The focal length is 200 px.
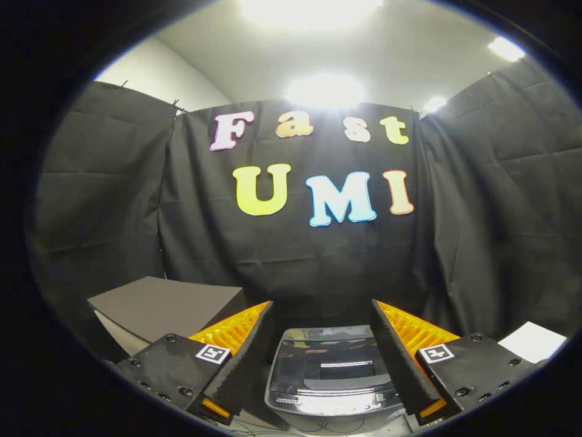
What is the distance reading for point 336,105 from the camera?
3.894ft

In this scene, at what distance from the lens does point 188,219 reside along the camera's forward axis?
102.1 centimetres

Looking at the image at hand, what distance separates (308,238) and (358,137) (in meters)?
0.80

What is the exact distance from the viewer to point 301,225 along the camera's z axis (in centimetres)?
106.4

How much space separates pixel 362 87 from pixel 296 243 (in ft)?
8.62

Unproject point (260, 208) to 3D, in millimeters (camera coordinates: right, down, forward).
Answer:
(-171, -63, 1090)

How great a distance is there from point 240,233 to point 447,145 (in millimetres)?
1431

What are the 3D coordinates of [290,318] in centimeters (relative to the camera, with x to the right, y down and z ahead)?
(-2.9, 65.7, 101.0)

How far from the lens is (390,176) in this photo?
106.1 centimetres

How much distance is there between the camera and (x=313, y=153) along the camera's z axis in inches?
44.03

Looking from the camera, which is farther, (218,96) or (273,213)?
(218,96)

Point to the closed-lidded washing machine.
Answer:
(331, 376)

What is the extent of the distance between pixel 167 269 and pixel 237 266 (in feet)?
1.43

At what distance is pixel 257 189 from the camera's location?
110.8cm

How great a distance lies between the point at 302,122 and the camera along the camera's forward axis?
115.7 centimetres

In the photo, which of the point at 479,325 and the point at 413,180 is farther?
the point at 413,180

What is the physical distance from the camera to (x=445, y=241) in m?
0.83

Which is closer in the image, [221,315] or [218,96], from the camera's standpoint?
[221,315]
